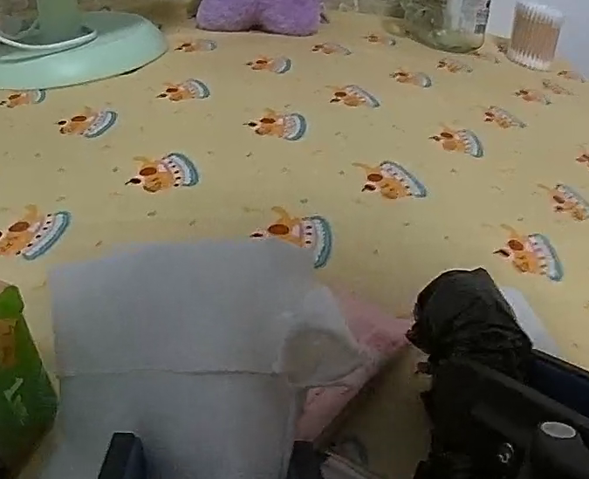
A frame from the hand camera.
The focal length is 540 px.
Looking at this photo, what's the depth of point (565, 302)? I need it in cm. 22.2 cm, roughly.
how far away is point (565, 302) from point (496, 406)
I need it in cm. About 13.7 cm, straight-line.
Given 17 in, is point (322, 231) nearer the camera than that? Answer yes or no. Yes
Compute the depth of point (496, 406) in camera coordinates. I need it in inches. 4.4 in from the camera.
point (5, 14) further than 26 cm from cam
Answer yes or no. Yes
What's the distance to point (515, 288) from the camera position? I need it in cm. Close to 22.4 cm.
